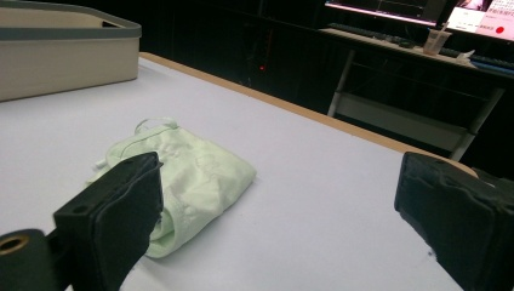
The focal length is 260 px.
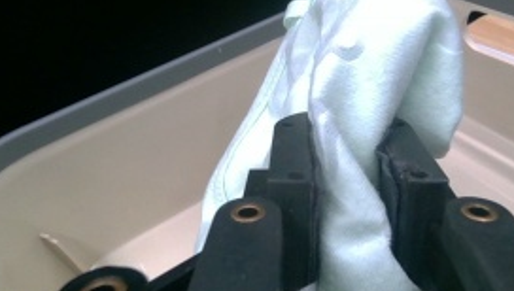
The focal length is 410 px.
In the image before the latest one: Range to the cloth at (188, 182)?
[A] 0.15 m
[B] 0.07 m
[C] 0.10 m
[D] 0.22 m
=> [D]
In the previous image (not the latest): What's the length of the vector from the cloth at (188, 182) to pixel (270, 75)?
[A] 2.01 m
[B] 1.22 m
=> [A]
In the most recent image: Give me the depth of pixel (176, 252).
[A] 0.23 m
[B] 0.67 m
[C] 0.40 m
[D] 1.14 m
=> [A]
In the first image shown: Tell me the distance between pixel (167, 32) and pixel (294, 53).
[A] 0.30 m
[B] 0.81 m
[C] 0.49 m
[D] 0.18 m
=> [B]
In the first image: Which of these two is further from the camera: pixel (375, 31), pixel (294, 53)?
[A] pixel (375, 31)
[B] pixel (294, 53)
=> [B]
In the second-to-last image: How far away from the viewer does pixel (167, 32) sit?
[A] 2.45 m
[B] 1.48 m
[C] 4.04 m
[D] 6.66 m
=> [B]
